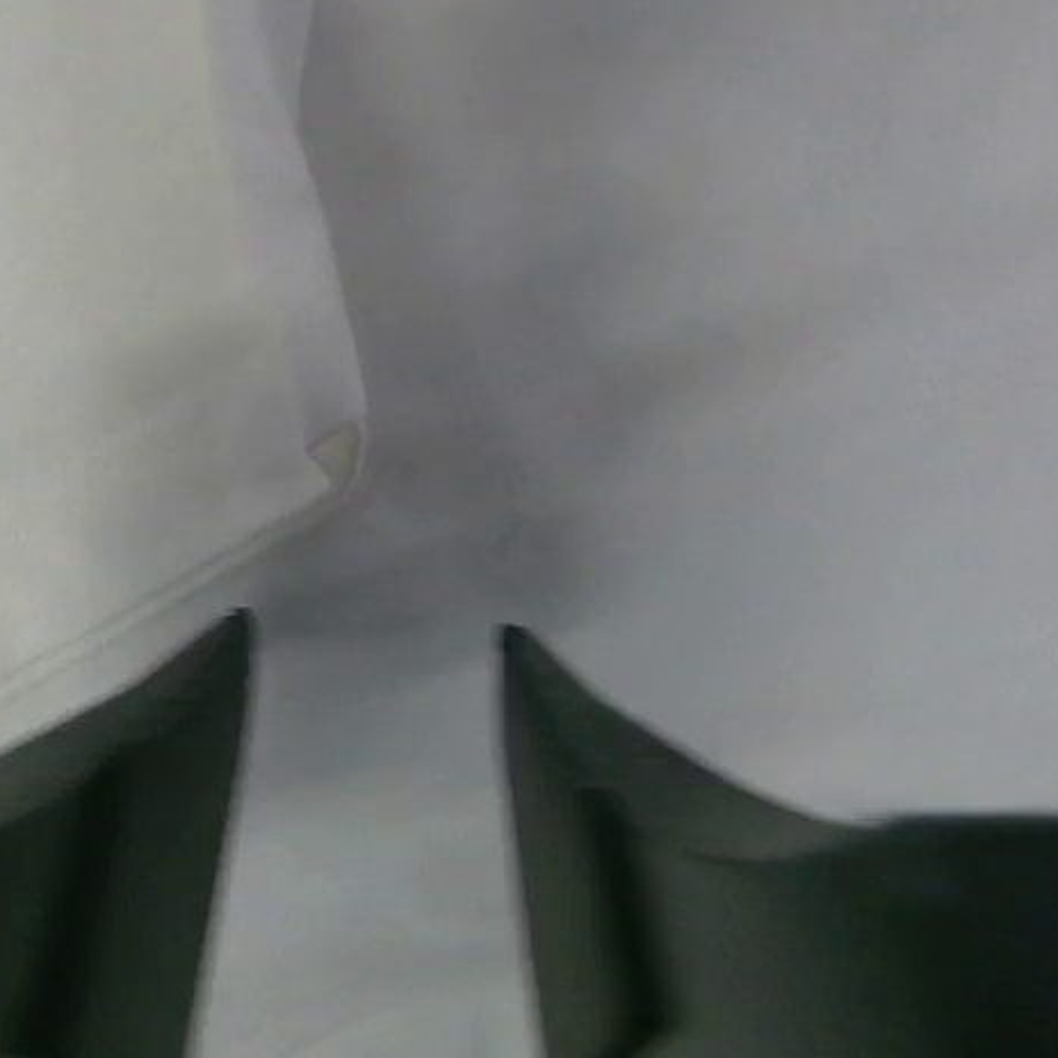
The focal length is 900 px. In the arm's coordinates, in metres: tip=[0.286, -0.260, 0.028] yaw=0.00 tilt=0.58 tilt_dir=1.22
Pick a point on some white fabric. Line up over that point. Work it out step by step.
White fabric: at (5, 393)
Going straight down, the gripper lands at: (360, 607)
Gap right in the image: about -0.055 m
Gap up in the image: about 0.041 m
Image right, in the arm's axes = (cos(yaw), sin(yaw)) = (cos(0.00), sin(0.00)) = (1.000, 0.000)
Image up, in the arm's axes = (-sin(yaw), cos(yaw)) = (0.000, 1.000)
Move = gap right * image right + gap up * image up = -0.055 * (1.000, 0.000) + 0.041 * (0.000, 1.000) = (-0.055, 0.041) m
New position = tip + move = (0.286, -0.260) + (-0.055, 0.041) = (0.231, -0.219) m
Distance to move = sqrt((-0.055)^2 + 0.041^2) = 0.069 m
Lined up before moving (within 0.02 m)? 0.069 >= 0.02, so no
